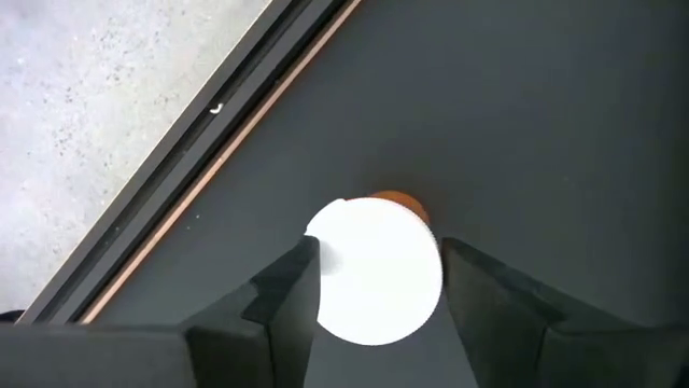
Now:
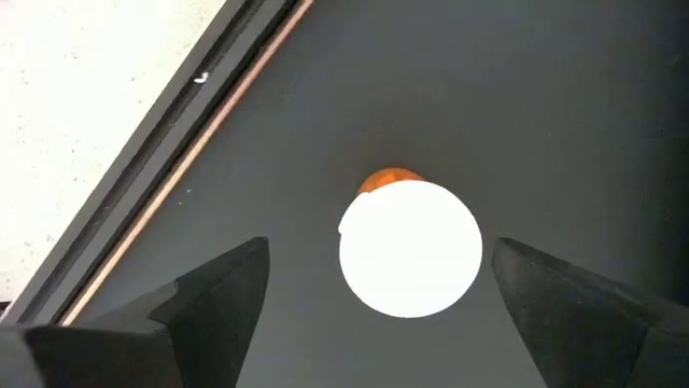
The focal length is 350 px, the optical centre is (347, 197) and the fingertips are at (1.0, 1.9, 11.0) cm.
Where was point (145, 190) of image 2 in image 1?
[155, 213]
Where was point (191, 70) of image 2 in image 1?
[205, 101]
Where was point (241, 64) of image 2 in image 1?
[256, 94]
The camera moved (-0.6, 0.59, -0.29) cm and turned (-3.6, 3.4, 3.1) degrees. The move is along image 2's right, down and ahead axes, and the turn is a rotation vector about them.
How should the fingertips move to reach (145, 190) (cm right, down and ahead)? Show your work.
Same point in image 1: (155, 213)
Lens distortion: small
With the camera's turn undone = (155, 213) rotated by (3.6, -3.4, -3.1) degrees = (128, 202)
Parallax in x = 128 − 145 = -17 px
Pixels from centre = 128 − 347 = -219 px
Depth = (focal length × move right − pixels from centre × move ahead) / parallax = (350 × (-0.6) − (-219) × (-0.29)) / (-17) = (-210 − 63.51) / (-17) = -273.51 / (-17) = 16.1 cm
Right of the camera = (x − centre x) × depth / focal length = (145 − 347) × 16.1 / 350 = -9.3 cm
Down from the camera = (y − centre y) × depth / focal length = (190 − 197) × 16.1 / 350 = -0.3 cm
Offset = (right, down, depth) − fingertips = (-9.3, -0.3, 16.1) − (1.0, 1.9, 11.0) = (-10.3, -2.2, 5.1) cm
Between the fingers? no
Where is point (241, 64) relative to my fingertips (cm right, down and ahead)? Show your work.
Same point in image 1: (256, 94)
Lens distortion: small
With the camera's turn undone = (256, 94) rotated by (3.6, -3.4, -3.1) degrees = (225, 73)
Parallax in x = 225 − 241 = -16 px
Pixels from centre = 225 − 347 = -122 px
Depth = (focal length × move right − pixels from centre × move ahead) / parallax = (350 × (-0.6) − (-122) × (-0.29)) / (-16) = (-210 − 35.38) / (-16) = -245.38 / (-16) = 15.3 cm
Right of the camera = (x − centre x) × depth / focal length = (241 − 347) × 15.3 / 350 = -4.6 cm
Down from the camera = (y − centre y) × depth / focal length = (64 − 197) × 15.3 / 350 = -5.8 cm
Offset = (right, down, depth) − fingertips = (-4.6, -5.8, 15.3) − (1.0, 1.9, 11.0) = (-5.6, -7.7, 4.3) cm
Between the fingers? no
